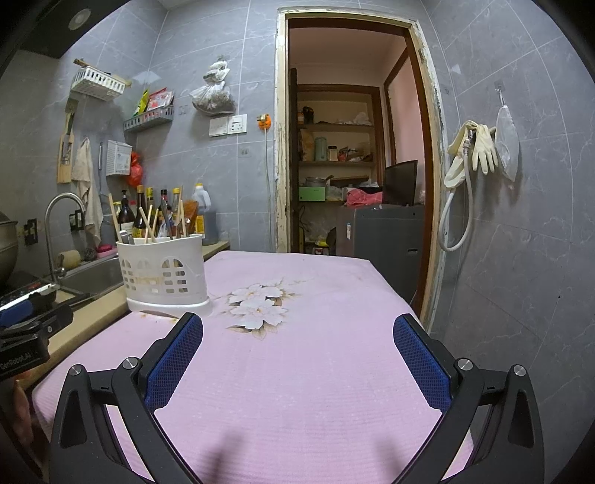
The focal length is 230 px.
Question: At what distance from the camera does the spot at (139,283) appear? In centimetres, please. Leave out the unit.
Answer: 32.0

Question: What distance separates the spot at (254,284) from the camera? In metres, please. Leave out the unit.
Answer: 0.472

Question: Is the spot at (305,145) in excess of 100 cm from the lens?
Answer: yep

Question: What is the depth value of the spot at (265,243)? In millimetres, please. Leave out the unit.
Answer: 951

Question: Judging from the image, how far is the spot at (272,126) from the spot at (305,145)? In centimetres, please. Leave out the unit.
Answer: 131.3

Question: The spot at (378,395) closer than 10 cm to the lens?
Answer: nope

